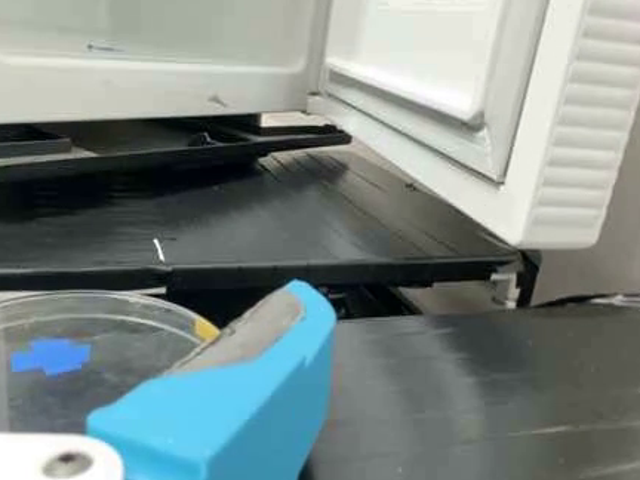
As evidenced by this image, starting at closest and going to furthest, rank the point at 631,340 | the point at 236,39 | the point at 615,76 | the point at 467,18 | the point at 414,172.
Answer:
the point at 615,76 < the point at 631,340 < the point at 467,18 < the point at 414,172 < the point at 236,39

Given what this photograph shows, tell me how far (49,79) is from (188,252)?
139mm

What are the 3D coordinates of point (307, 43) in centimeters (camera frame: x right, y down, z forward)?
(-1.0, -16.1, 52.6)

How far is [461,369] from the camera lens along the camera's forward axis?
0.23 meters

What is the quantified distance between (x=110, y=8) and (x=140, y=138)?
0.986 ft

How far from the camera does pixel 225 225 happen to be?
34.9 centimetres

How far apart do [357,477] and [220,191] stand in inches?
10.53

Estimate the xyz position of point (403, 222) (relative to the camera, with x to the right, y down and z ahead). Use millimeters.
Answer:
(50, -10, 391)

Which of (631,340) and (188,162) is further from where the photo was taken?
(188,162)

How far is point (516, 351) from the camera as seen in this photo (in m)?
0.24

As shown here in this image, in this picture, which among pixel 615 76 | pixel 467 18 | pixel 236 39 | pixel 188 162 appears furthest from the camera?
pixel 236 39

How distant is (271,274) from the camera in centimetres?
30.6

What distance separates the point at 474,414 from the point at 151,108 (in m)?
0.30

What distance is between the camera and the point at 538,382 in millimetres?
225

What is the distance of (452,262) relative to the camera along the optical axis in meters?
0.34

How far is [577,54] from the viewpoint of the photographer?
234mm

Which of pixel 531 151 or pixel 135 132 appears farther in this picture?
pixel 135 132

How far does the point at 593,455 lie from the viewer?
19.1 centimetres

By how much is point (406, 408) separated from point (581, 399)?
0.200 ft

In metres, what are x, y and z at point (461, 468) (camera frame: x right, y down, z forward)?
(0.037, 0.061, 0.177)

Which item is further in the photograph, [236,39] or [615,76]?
[236,39]

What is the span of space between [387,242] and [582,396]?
5.90 inches

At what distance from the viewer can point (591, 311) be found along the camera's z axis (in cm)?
28.8
